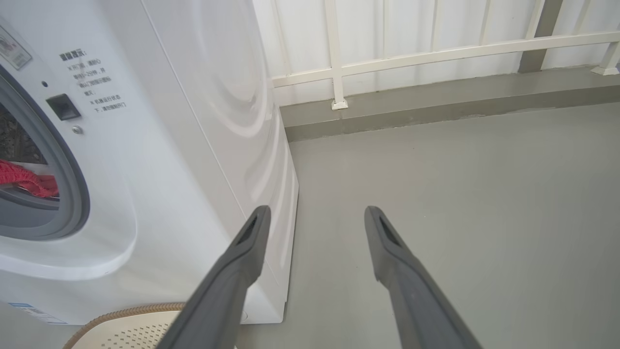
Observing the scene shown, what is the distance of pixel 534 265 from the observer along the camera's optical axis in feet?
1.438

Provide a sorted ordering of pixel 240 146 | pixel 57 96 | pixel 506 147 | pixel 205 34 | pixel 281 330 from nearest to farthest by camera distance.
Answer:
pixel 57 96 → pixel 205 34 → pixel 240 146 → pixel 281 330 → pixel 506 147

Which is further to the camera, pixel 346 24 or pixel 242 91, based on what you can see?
pixel 346 24

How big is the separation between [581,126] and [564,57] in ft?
1.412

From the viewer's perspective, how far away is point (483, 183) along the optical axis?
60.5cm

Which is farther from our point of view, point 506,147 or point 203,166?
point 506,147

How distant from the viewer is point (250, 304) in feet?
1.261

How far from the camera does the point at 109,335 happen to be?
1.285ft

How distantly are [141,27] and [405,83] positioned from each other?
997 millimetres

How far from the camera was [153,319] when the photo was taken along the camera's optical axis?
0.394 m

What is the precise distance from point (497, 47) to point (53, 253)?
4.330 ft

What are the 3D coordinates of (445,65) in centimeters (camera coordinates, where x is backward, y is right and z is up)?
(-93.6, 53.1, 41.9)

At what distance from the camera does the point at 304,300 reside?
0.482 metres

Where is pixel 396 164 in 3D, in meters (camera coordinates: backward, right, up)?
(-0.723, 0.260, 0.021)

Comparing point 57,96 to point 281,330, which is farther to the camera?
point 281,330

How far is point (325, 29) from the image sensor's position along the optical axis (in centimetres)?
82.8

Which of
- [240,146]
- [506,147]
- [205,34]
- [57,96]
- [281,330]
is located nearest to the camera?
[57,96]

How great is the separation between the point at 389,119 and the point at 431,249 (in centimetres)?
50.6

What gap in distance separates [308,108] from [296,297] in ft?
2.378

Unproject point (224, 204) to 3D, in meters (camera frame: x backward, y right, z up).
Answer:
(-0.278, -0.101, -0.039)

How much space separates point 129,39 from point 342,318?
0.498 metres

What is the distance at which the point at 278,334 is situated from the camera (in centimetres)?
44.4

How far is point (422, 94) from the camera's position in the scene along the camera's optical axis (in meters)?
0.906
